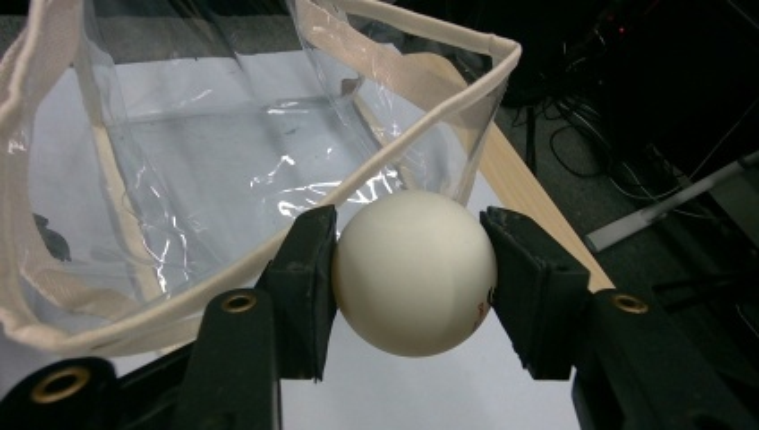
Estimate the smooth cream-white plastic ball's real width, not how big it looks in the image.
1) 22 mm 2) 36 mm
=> 2
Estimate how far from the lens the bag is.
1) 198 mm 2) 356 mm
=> 2
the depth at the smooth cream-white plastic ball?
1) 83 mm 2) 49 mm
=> 1
